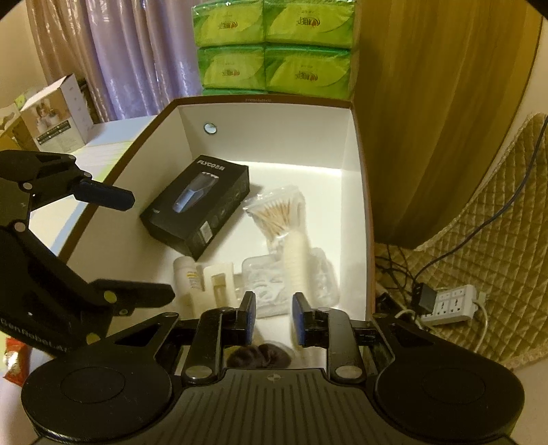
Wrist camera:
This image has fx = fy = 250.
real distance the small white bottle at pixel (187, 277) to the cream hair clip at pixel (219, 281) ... 36 mm
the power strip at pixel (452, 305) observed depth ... 449 mm
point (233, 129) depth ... 344 mm
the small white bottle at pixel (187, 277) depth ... 252 mm
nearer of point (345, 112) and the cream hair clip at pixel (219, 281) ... the cream hair clip at pixel (219, 281)
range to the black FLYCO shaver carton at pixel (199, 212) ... 278 mm
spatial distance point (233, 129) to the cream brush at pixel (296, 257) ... 211 mm
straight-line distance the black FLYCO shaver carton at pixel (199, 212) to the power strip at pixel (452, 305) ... 537 mm
